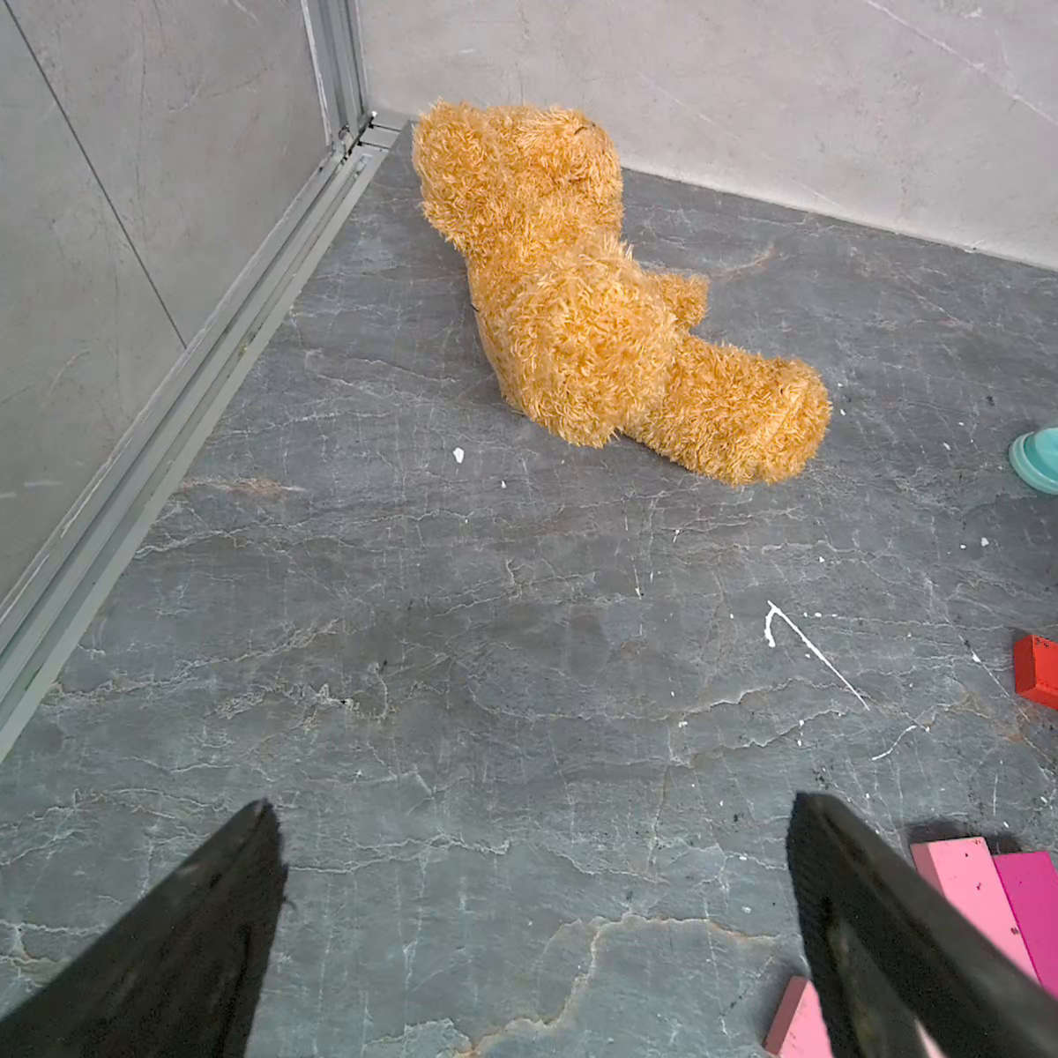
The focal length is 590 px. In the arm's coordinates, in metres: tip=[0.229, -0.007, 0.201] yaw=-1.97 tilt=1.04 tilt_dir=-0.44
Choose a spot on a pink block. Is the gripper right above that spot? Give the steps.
Pink block: at (1057, 945)
Going straight down, the gripper lands at: (504, 887)
Gap right in the picture ≈ 0.234 m
Gap up in the picture ≈ -0.020 m
Picture right, in the arm's axes = (cos(yaw), sin(yaw)) = (cos(-1.97), sin(-1.97)) = (-0.389, -0.921)
Picture up, in the arm's axes = (-sin(yaw), cos(yaw)) = (0.921, -0.389)
Move = gap right × picture right + gap up × picture up = 0.234 × (-0.389, -0.921) + (-0.020) × (0.921, -0.389) = (-0.109, -0.208) m
Goal = tip + move = (0.229, -0.007) + (-0.109, -0.208) = (0.120, -0.215) m
Length of the move = √((-0.109)² + (-0.208)²) = 0.235 m
Lined up (within 0.02 m)? 0.235 ≥ 0.02, so no
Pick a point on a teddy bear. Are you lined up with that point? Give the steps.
Teddy bear: at (599, 358)
Going straight down, the gripper lands at: (504, 887)
Gap right in the picture ≈ 0.025 m
Gap up in the picture ≈ 0.154 m
Picture right, in the arm's axes = (cos(yaw), sin(yaw)) = (cos(-1.97), sin(-1.97)) = (-0.389, -0.921)
Picture up, in the arm's axes = (-sin(yaw), cos(yaw)) = (0.921, -0.389)
Move = gap right × picture right + gap up × picture up = 0.025 × (-0.389, -0.921) + 0.154 × (0.921, -0.389) = (0.132, -0.083) m
Goal = tip + move = (0.229, -0.007) + (0.132, -0.083) = (0.361, -0.090) m
Length of the move = √(0.132² + (-0.083)²) = 0.156 m
Lined up (within 0.02 m)? 0.156 ≥ 0.02, so no
